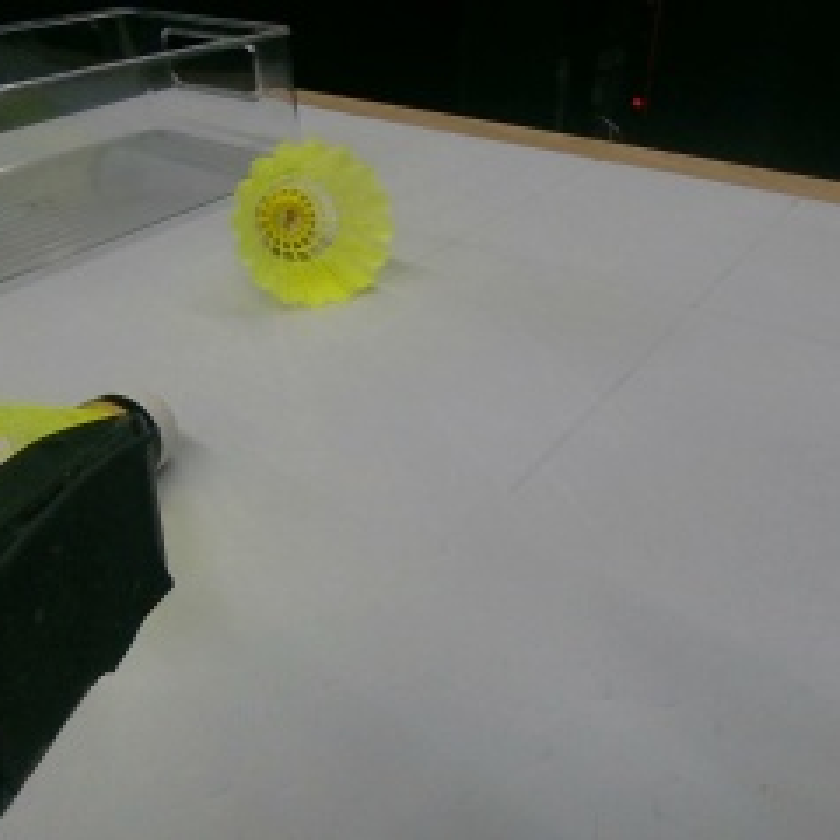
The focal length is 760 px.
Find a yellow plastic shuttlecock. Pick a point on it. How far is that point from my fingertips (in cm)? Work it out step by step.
Where the fingertips would meet: pixel (524, 464), depth ≈ 11.2 cm
Yellow plastic shuttlecock: pixel (313, 218), depth ≈ 31.7 cm
Forward = object depth - fingertip depth = 31.7 - 11.2 = 20.5 cm
Right of the fingertips ≈ -7.2 cm
Down from the fingertips ≈ -9.0 cm
Straight-line distance = √(forward² + right² + down²) = √(20.5² + (-7.2)² + (-9.0)²) = 23.5 cm
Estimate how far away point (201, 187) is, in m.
0.392
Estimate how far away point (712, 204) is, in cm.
39.8
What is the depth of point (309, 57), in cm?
125.7
